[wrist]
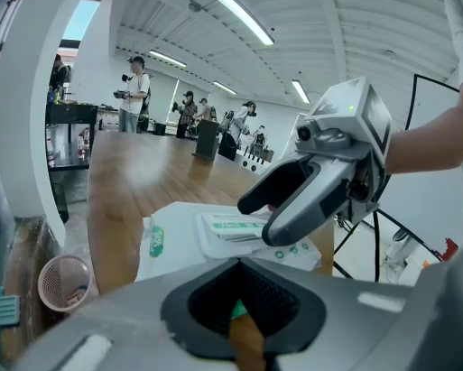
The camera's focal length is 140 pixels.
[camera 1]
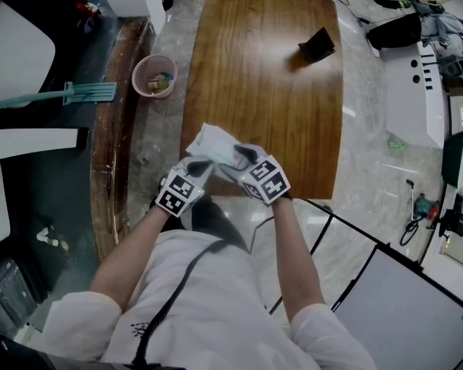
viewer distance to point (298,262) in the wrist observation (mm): 116
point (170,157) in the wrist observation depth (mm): 451
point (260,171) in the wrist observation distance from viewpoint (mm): 2172
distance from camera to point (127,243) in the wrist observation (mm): 123
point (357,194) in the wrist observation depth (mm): 107
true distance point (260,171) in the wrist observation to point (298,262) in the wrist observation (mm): 2118
